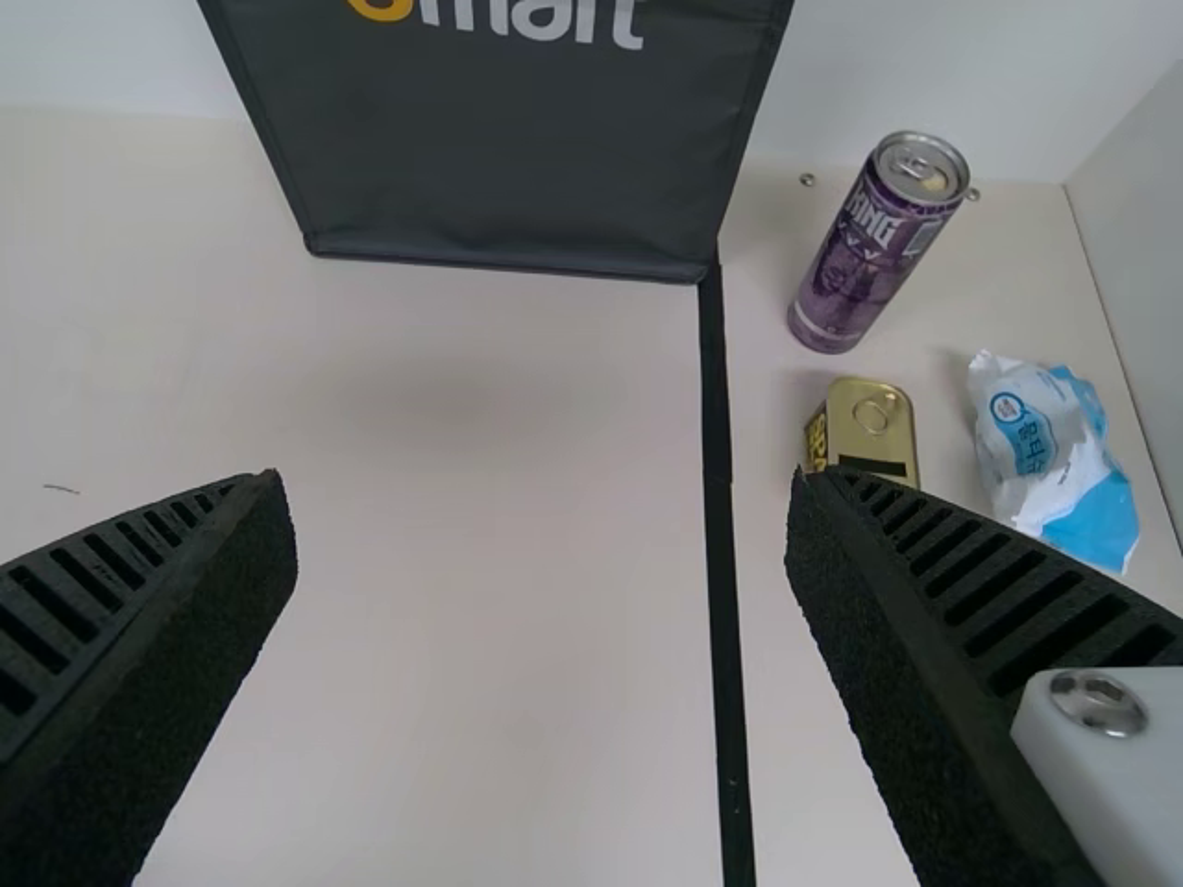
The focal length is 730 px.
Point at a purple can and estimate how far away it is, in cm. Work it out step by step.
Position in the image: (873, 246)
Opposite edges: (794, 335), (948, 143)
Apparent span = sqrt((948 - 794)^2 + (335 - 143)^2) = 246 px
Real span: about 15.5 cm
Distance = focal length * real span / apparent span = 730 * 15.5 / 246 = 46.0 cm
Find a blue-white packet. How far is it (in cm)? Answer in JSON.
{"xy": [1054, 453], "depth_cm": 43.4}
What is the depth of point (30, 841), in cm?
6.3
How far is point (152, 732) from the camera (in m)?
0.074
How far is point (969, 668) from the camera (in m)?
0.071
